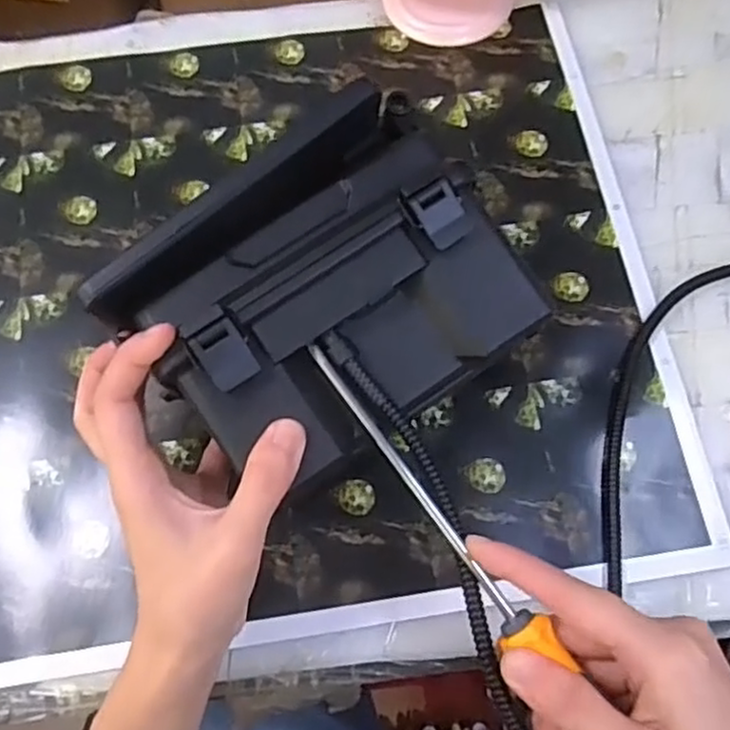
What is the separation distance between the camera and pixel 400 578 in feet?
1.236

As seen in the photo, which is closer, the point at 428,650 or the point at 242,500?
the point at 242,500

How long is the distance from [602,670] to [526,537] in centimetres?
9.6

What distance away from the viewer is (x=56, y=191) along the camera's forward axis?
453 mm

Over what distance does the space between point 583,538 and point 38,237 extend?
1.205 feet

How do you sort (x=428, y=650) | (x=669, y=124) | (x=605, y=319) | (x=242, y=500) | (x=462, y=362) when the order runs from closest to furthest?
(x=242, y=500)
(x=462, y=362)
(x=428, y=650)
(x=605, y=319)
(x=669, y=124)

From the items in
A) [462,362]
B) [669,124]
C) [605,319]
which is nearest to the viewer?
[462,362]

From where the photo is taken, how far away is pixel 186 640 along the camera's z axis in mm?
294

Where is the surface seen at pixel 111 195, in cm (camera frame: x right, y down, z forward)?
(-16.2, -10.8, 45.4)

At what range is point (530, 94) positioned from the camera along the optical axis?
0.474 meters

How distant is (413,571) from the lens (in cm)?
37.7

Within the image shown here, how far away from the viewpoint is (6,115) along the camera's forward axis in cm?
47.2

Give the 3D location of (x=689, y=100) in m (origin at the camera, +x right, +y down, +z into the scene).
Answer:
(0.215, -0.175, 0.470)

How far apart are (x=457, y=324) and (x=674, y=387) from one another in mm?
155

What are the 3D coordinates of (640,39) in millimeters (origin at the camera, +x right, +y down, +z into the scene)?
(189, -224, 488)

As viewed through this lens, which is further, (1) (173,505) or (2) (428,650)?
(2) (428,650)

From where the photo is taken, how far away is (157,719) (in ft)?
0.980

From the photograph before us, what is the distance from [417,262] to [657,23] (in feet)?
1.017

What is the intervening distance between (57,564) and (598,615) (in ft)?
0.922

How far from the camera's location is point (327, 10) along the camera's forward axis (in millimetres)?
506

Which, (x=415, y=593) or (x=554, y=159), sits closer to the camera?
(x=415, y=593)

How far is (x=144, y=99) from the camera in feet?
1.562

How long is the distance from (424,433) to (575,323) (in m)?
0.112
